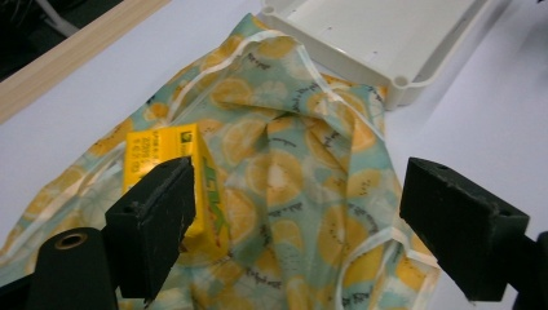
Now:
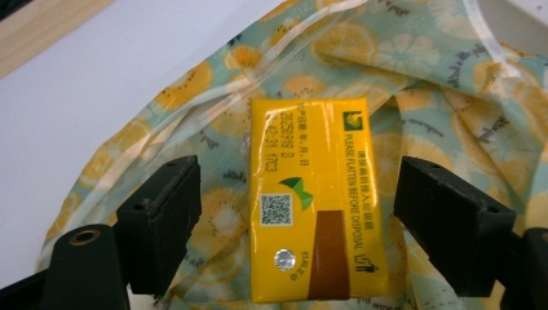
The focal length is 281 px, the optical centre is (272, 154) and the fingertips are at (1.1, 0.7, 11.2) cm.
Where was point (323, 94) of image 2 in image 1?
[220, 130]
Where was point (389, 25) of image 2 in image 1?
[259, 76]
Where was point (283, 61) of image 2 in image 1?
[188, 110]
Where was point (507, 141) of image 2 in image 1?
[340, 144]
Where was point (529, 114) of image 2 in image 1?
[346, 123]
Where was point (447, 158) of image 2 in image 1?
[297, 160]
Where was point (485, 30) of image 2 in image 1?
[316, 72]
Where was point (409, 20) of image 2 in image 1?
[270, 71]
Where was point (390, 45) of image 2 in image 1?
[260, 90]
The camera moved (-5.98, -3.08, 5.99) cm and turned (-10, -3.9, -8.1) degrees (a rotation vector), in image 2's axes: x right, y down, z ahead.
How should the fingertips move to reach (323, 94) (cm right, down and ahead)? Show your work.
Match in image 1: (220, 130)
Lens distortion: small
With the camera's turn undone = (220, 130) rotated by (10, 3.9, 8.1) degrees = (246, 74)
Disparity in x = 246 - 323 = -77 px
Pixels from centre = 246 - 272 = -26 px
Depth = (focal length * move right - pixels from centre * move ahead) / disparity = (281 * (-5.98) - (-26) * 5.99) / (-77) = (-1680.38 - (-155.74)) / (-77) = -1524.64 / (-77) = 19.8 cm
Right of the camera = (x - centre x) * depth / focal length = (323 - 272) * 19.8 / 281 = 3.6 cm
Down from the camera = (y - centre y) * depth / focal length = (94 - 154) * 19.8 / 281 = -4.2 cm
From the fingertips = (right, down, depth) - fingertips = (3.6, -4.2, 19.8) - (1.1, 0.7, 11.2) = (2.5, -4.9, 8.6) cm
Between the fingers? no
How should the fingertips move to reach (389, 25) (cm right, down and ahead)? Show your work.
Match in image 1: (259, 76)
Lens distortion: small
With the camera's turn undone = (259, 76) rotated by (10, 3.9, 8.1) degrees = (293, 20)
Disparity in x = 293 - 389 = -96 px
Pixels from centre = 293 - 272 = 21 px
Depth = (focal length * move right - pixels from centre * move ahead) / disparity = (281 * (-5.98) - 21 * 5.99) / (-96) = (-1680.38 - 125.79) / (-96) = -1806.17 / (-96) = 18.8 cm
Right of the camera: about 8.0 cm
Down from the camera: about -8.8 cm
From the fingertips = (right, down, depth) - fingertips = (8.0, -8.8, 18.8) - (1.1, 0.7, 11.2) = (6.9, -9.5, 7.6) cm
Between the fingers? no
